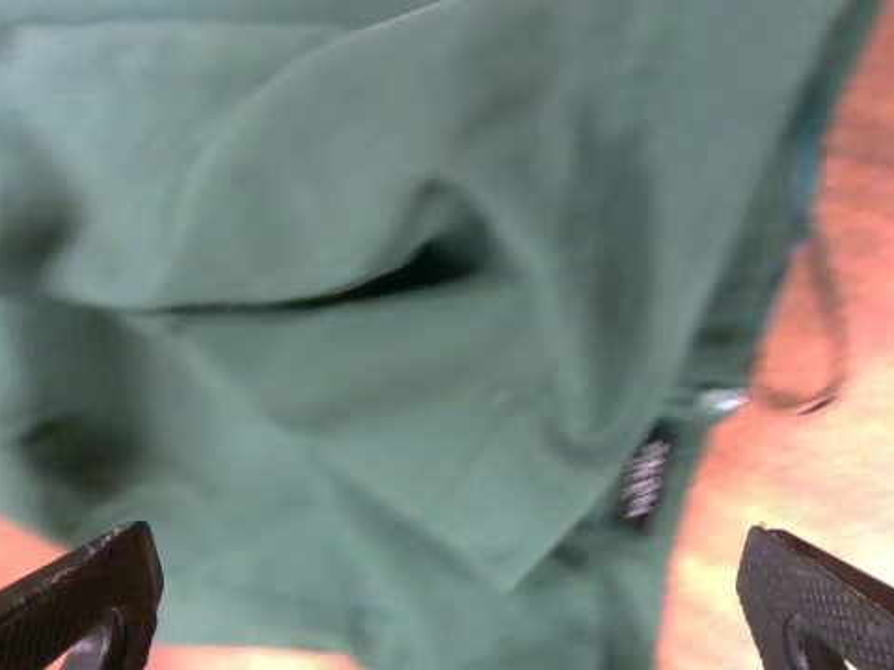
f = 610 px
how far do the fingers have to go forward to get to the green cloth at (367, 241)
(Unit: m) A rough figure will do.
0.14 metres.

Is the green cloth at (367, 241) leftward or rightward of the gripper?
Left.

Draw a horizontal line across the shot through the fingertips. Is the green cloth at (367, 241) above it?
Yes.

